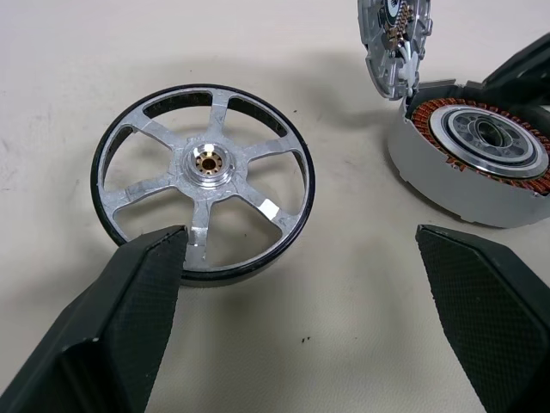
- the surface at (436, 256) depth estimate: 9 cm
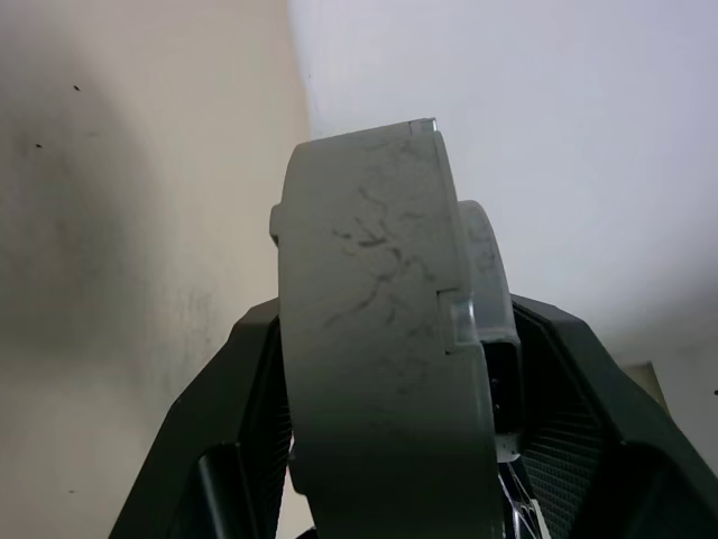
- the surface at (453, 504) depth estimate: 6 cm
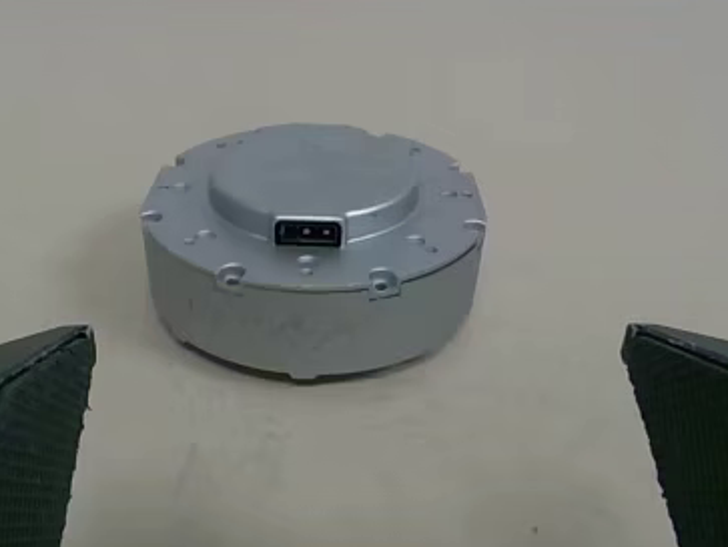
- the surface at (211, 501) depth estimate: 16 cm
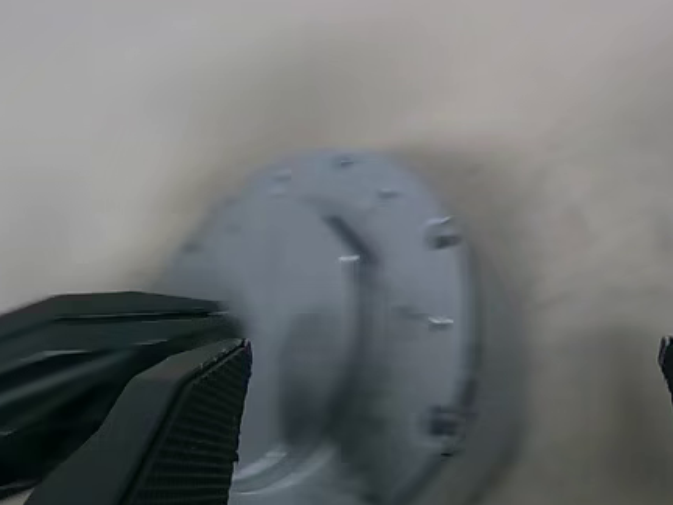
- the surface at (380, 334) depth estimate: 12 cm
